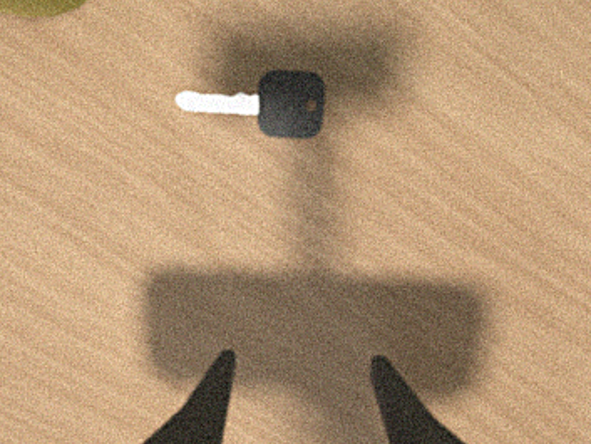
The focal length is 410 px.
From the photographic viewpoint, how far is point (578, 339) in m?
0.178

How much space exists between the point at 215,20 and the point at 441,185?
0.102 m

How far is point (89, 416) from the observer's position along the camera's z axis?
7.72 inches

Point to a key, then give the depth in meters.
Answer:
(273, 104), 0.142 meters

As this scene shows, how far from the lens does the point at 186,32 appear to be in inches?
5.35

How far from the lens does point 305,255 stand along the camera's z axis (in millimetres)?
166

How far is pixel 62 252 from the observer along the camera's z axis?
166 mm

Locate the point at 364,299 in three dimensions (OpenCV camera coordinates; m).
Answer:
(0.028, 0.031, 0.173)

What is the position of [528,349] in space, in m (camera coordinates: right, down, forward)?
(0.098, 0.053, 0.180)

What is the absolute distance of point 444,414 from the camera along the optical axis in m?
0.193

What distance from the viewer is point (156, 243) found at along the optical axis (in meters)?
0.164

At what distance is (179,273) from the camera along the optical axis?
16.9 cm
